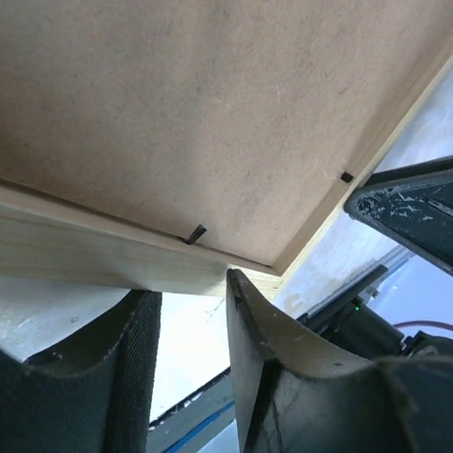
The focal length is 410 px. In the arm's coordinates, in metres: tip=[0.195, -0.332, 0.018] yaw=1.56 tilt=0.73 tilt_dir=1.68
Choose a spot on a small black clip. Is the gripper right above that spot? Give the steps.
Small black clip: pixel (200, 230)
Where the gripper would land: (191, 279)
Gap right in the image ≈ 0.007 m
Gap up in the image ≈ 0.018 m
Image right, in the arm's axes = (cos(yaw), sin(yaw)) = (cos(1.56), sin(1.56)) = (0.011, 1.000)
Image up, in the arm's axes = (-sin(yaw), cos(yaw)) = (-1.000, 0.011)
Move = gap right × image right + gap up × image up = 0.007 × (0.011, 1.000) + 0.018 × (-1.000, 0.011) = (-0.018, 0.007) m
Goal = tip + move = (0.195, -0.332) + (-0.018, 0.007) = (0.177, -0.325) m
Distance to move = √((-0.018)² + 0.007²) = 0.019 m
Lined up (within 0.02 m)? 0.019 < 0.02, so yes
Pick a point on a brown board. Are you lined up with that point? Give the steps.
Brown board: pixel (186, 113)
Where the gripper would land: (191, 279)
Gap right in the image ≈ 0.001 m
Gap up in the image ≈ 0.064 m
Image right, in the arm's axes = (cos(yaw), sin(yaw)) = (cos(1.56), sin(1.56)) = (0.011, 1.000)
Image up, in the arm's axes = (-sin(yaw), cos(yaw)) = (-1.000, 0.011)
Move = gap right × image right + gap up × image up = 0.001 × (0.011, 1.000) + 0.064 × (-1.000, 0.011) = (-0.064, 0.002) m
Goal = tip + move = (0.195, -0.332) + (-0.064, 0.002) = (0.131, -0.330) m
Distance to move = √((-0.064)² + 0.002²) = 0.064 m
Lined up (within 0.02 m)? 0.064 ≥ 0.02, so no
